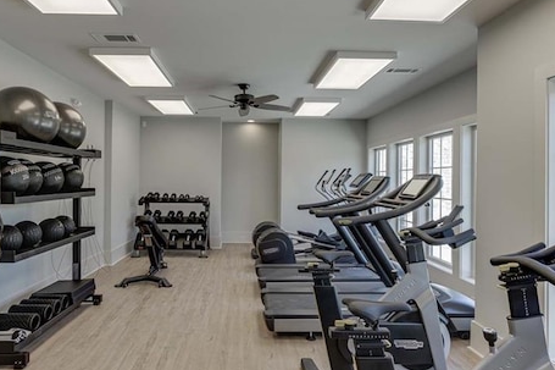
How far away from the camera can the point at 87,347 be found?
3.21 metres

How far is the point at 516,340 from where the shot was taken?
175cm

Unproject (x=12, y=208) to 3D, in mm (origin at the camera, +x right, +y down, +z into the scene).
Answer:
(-2580, 225, 3629)

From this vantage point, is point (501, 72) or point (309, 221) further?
point (309, 221)

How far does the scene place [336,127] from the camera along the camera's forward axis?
8295 mm

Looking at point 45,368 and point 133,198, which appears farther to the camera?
point 133,198

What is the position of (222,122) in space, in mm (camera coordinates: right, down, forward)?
(-1207, -1352, 8401)

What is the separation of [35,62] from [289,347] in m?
3.93

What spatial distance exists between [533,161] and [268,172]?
636cm

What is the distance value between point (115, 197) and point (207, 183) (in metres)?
2.09

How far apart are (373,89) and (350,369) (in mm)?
3933

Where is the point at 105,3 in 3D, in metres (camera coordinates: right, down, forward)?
(-1.22, -1.29, 2.66)

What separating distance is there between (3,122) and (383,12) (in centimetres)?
305

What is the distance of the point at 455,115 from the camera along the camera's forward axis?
16.1ft

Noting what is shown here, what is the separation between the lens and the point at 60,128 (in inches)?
142

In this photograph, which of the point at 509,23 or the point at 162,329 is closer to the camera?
the point at 509,23

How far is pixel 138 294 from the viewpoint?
472 centimetres

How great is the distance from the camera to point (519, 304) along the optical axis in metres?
1.74

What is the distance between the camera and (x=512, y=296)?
1.73 meters

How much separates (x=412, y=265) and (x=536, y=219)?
88cm

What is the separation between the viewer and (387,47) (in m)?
3.83

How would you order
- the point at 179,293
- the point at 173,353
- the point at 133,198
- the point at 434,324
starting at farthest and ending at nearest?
the point at 133,198, the point at 179,293, the point at 173,353, the point at 434,324

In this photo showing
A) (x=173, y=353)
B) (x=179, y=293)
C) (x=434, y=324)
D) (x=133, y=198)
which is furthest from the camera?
(x=133, y=198)
